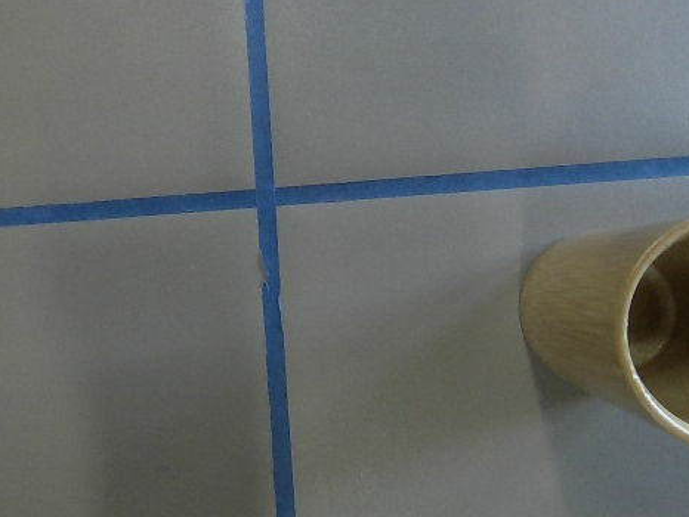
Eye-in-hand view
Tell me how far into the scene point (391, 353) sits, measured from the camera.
It's roughly 0.36 metres from the lens.
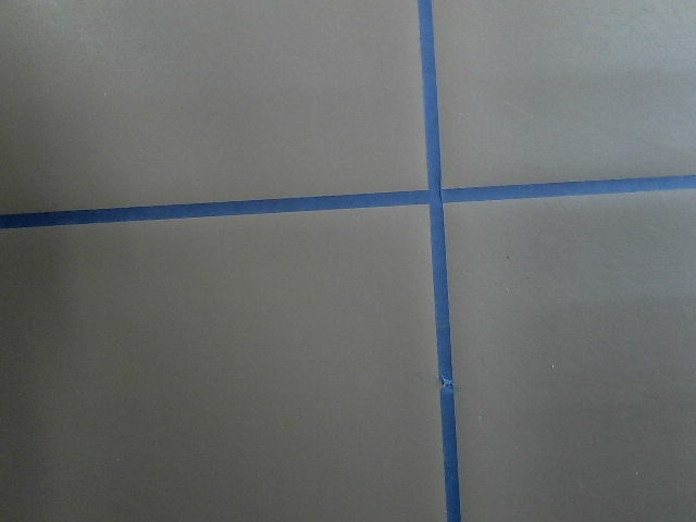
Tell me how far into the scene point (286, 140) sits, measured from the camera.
It's roughly 0.36 metres from the lens.
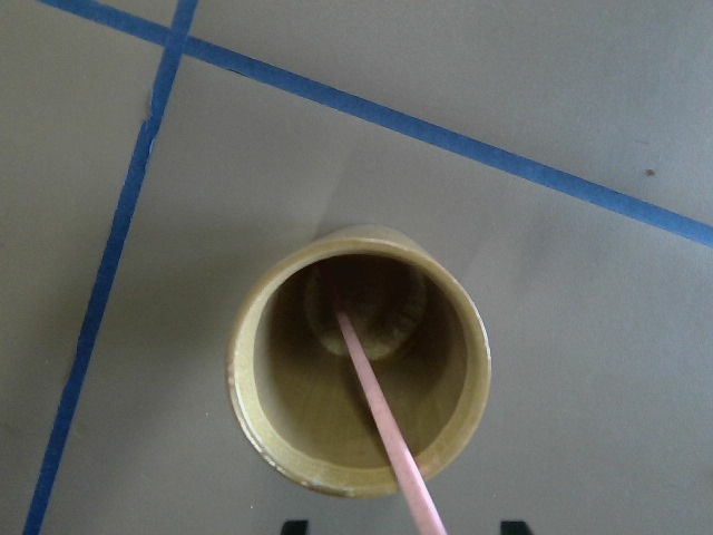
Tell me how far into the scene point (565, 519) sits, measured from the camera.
It's roughly 0.30 metres from the lens.
